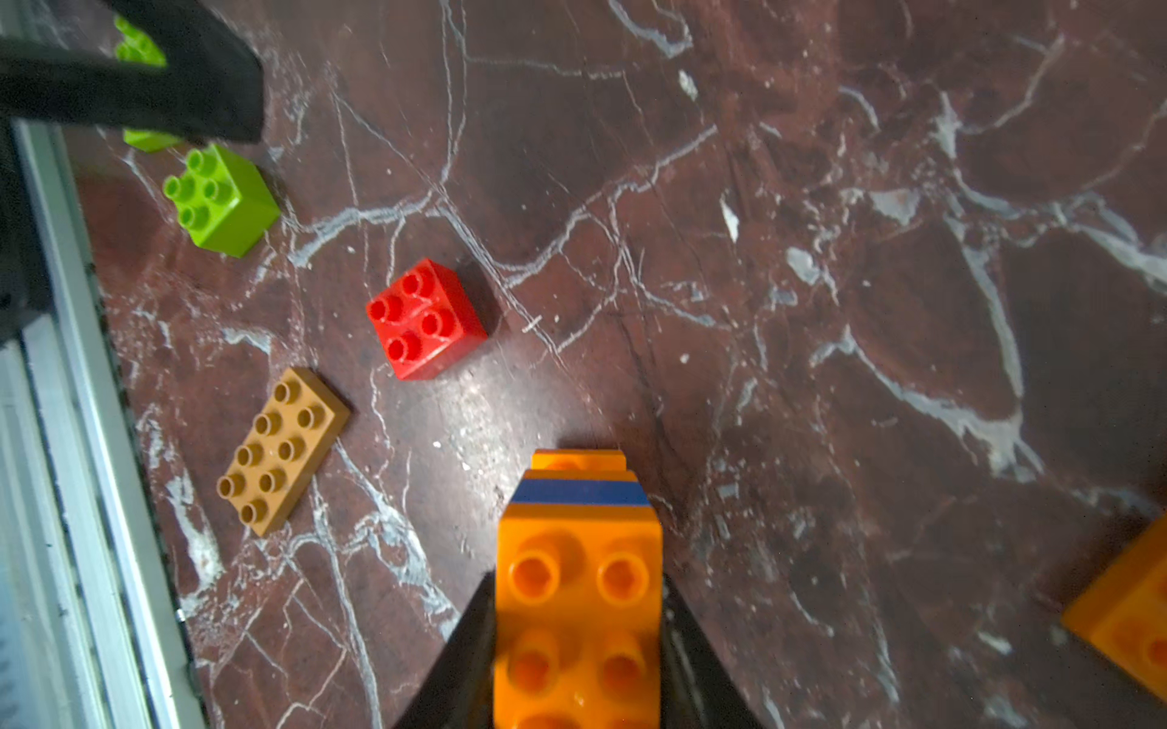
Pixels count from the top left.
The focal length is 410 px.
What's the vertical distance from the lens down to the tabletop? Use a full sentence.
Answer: The camera is 15.0 cm above the tabletop.
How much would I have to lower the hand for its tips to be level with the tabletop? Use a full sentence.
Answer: The fingertips are 5.6 cm off the tabletop.
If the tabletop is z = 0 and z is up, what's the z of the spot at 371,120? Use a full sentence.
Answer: Relative to the tabletop, the height of the spot at 371,120 is 0.0 cm.
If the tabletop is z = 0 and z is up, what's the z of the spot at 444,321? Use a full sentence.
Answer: Relative to the tabletop, the height of the spot at 444,321 is 2.3 cm.
